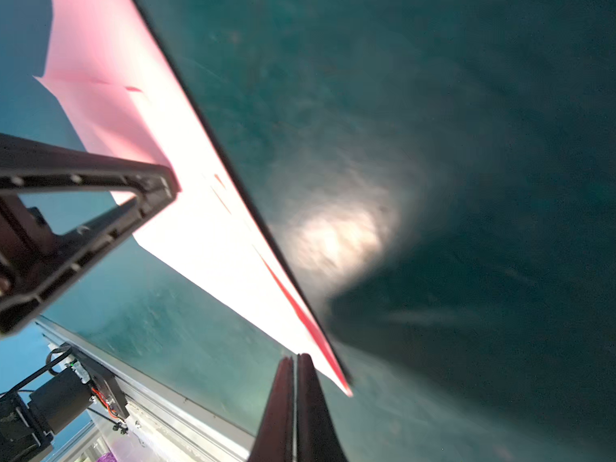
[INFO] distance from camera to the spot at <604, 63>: 2 inches
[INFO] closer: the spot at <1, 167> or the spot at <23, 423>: the spot at <1, 167>
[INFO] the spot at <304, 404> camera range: 3 inches
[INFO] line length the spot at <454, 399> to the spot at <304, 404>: 2 inches
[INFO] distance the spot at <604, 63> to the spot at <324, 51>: 2 inches
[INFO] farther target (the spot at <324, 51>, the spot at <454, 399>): the spot at <454, 399>
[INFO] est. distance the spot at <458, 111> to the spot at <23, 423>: 21 inches
